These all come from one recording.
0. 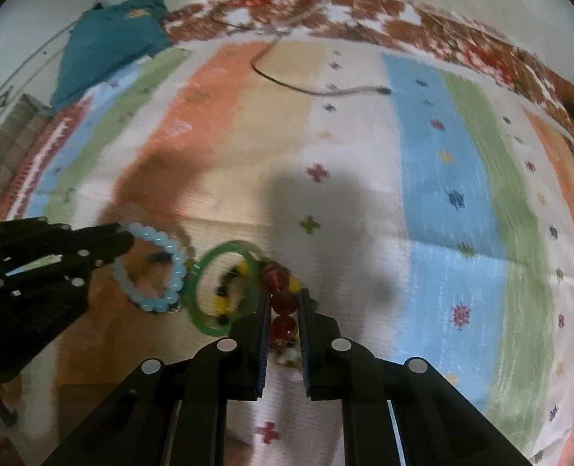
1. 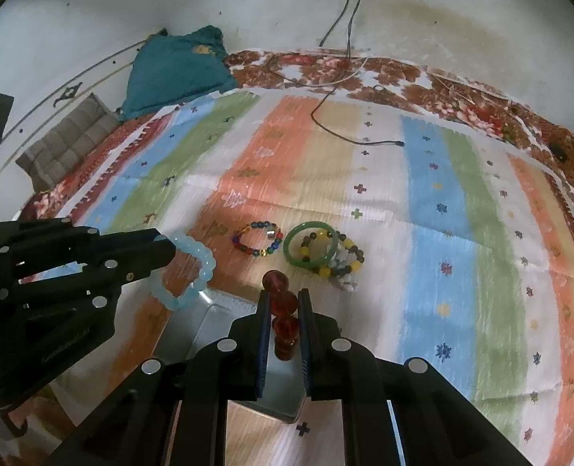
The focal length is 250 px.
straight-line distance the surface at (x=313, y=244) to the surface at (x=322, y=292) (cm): 7
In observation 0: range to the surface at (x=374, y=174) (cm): 22
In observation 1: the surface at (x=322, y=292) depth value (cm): 29
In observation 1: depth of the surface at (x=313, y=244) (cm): 33
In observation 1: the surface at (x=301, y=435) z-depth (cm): 18
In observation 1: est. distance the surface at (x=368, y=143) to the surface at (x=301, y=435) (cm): 50
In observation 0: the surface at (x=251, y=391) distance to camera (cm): 6
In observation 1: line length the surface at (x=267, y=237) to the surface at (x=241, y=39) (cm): 99
